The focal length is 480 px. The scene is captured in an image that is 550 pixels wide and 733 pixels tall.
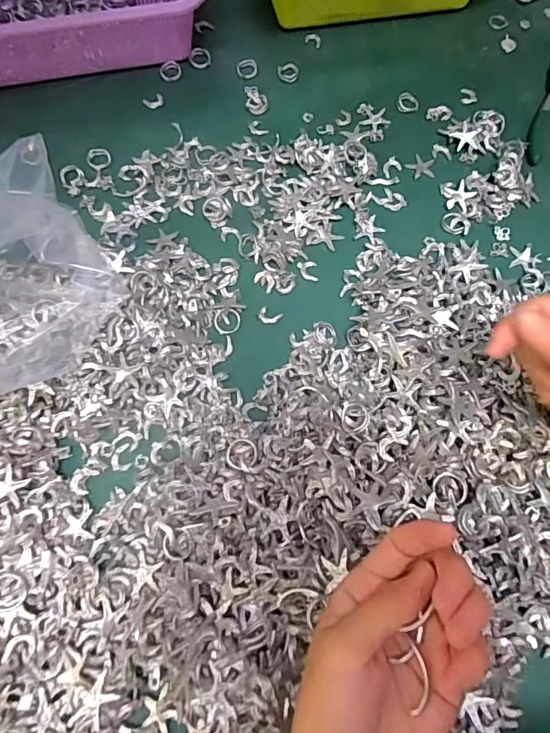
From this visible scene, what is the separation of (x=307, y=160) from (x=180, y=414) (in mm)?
251

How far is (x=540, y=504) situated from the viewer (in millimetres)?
309

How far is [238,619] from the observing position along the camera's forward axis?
1.013ft

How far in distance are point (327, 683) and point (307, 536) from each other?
10.2cm

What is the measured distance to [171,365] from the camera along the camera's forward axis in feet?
1.22

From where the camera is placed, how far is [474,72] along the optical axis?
0.47 m

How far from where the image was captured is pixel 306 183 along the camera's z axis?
1.404 ft

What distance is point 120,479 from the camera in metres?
0.36

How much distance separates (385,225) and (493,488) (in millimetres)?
235

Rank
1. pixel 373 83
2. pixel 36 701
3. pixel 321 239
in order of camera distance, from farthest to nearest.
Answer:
pixel 373 83 > pixel 321 239 > pixel 36 701

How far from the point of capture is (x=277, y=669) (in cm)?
28.5

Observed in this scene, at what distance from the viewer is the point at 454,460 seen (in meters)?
0.32

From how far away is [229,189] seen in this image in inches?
16.94

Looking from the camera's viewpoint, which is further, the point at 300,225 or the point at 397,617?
the point at 300,225

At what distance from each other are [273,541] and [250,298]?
0.18 m

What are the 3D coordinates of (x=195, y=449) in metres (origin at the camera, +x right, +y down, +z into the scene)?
(-0.056, 0.058, 0.356)

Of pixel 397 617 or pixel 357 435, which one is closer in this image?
pixel 397 617

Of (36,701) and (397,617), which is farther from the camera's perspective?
(36,701)

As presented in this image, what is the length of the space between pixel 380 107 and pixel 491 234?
0.17 m

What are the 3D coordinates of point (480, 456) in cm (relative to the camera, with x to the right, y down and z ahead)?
(13.4, 5.8, 31.5)

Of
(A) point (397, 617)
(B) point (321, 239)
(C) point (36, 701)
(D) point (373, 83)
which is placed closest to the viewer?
(A) point (397, 617)

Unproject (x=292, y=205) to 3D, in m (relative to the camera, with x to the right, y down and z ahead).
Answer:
(0.015, -0.146, 0.421)

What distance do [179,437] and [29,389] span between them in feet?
0.35
